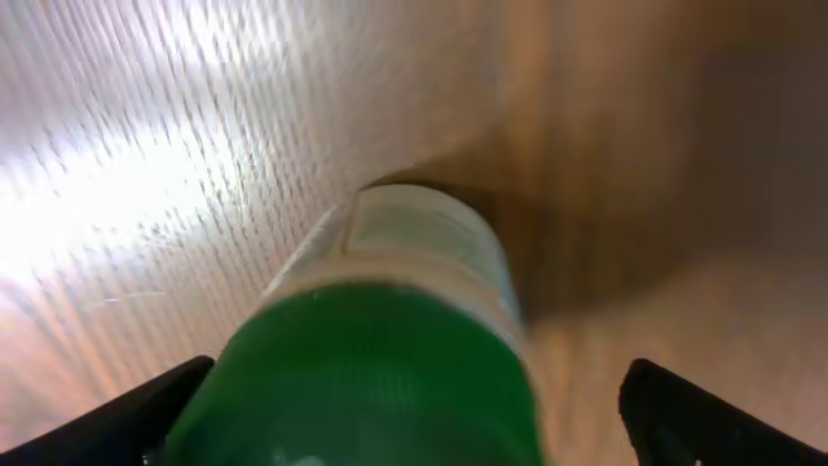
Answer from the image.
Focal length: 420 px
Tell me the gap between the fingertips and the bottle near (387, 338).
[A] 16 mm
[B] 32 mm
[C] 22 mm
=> [B]
